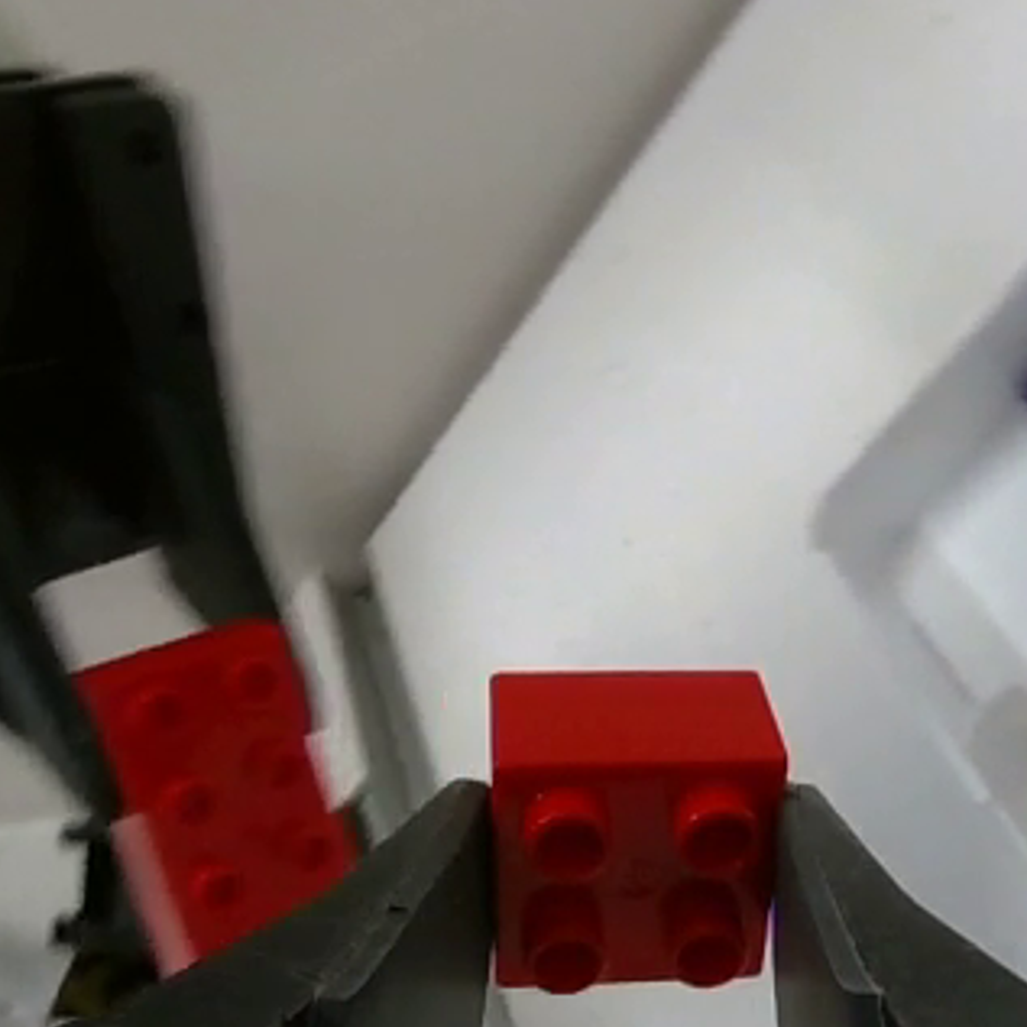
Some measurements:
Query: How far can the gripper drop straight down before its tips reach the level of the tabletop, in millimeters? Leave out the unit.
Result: 233
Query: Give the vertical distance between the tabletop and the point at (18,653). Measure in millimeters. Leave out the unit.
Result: 275
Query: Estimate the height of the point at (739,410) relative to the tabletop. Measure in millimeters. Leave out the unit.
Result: 0
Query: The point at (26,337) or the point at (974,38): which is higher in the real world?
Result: point at (26,337)
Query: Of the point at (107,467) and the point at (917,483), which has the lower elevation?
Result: point at (917,483)
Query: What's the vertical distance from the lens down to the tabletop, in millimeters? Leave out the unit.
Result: 327
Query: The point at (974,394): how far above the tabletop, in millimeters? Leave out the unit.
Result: 24
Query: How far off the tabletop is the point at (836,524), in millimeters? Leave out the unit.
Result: 34
